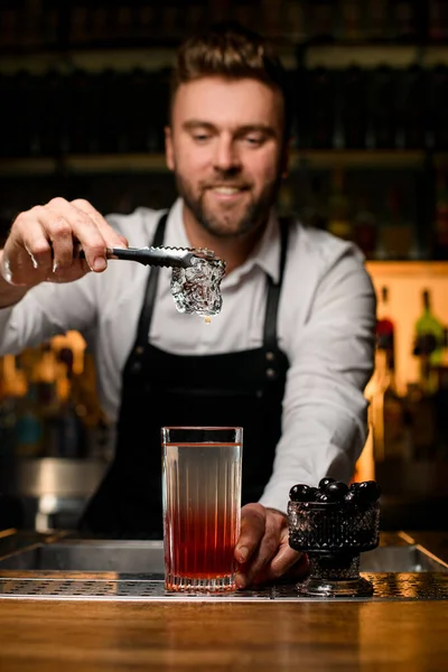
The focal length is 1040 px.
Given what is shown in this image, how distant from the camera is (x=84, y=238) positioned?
1342 millimetres

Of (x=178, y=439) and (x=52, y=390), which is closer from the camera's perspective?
(x=178, y=439)

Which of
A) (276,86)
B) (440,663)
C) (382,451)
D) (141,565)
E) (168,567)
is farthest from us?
(382,451)

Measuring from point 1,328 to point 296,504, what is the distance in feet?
3.33

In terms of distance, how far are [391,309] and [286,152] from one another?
171 cm

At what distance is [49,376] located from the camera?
148 inches

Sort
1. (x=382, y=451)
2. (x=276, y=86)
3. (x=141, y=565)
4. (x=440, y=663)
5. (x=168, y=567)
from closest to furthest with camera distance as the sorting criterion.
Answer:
(x=440, y=663), (x=168, y=567), (x=141, y=565), (x=276, y=86), (x=382, y=451)

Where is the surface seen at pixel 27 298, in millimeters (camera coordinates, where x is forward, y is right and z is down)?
(2150, -406, -77)

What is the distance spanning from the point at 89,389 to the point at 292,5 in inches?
60.3

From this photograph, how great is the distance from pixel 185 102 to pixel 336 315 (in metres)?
0.52

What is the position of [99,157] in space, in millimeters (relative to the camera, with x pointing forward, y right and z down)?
(3668, -440, -629)

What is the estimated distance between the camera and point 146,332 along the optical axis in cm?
222

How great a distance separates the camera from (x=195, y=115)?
6.73 feet

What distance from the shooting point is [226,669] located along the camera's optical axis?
2.71 ft

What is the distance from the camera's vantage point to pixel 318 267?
2178 mm

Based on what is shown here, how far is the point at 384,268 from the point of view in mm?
3607

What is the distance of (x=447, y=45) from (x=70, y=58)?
1323 mm

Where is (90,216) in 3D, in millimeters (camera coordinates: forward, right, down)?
(1398, -180, -160)

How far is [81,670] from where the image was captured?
82 centimetres

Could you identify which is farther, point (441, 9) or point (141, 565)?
point (441, 9)

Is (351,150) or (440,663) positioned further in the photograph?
(351,150)

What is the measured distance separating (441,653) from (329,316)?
1225mm

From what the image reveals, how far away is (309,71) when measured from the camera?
3.58m
